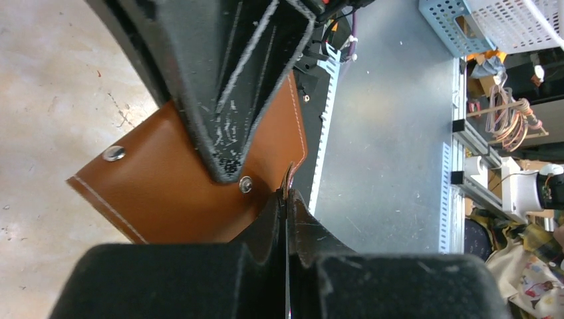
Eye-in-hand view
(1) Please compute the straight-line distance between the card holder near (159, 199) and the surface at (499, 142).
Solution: About 289.2 cm apart.
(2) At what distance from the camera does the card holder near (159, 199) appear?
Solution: Depth: 11.0 cm.
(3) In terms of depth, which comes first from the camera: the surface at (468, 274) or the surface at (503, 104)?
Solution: The surface at (468, 274), by the look of it.
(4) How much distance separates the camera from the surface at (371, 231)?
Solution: Depth: 41.9 cm.
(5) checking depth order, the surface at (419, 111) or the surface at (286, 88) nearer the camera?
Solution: Closer: the surface at (286, 88)
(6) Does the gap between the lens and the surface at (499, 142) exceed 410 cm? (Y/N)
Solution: N
